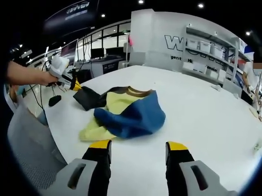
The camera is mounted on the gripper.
Input: Find the distance between the surface at (121, 169) and the camera. Measure in meters. Digits only.
Output: 0.141
Input: Which of the surface at (76, 126) and the surface at (129, 90) is at the front, depth-wise?
Output: surface at (76, 126)
Input: What's the distance from my viewpoint to the surface at (84, 38) in meters? Digits only.
Output: 3.709
Input: Tell me the distance from the camera to the surface at (195, 163). Measure in meters. Digits only.
Output: 0.045
Input: Checking: how far is the surface at (76, 126) from the surface at (84, 38) in meters? Digits only.
Output: 6.319
Input: Need depth of the surface at (185, 113) from the camera. Measure in meters. Digits only.
Output: 0.300
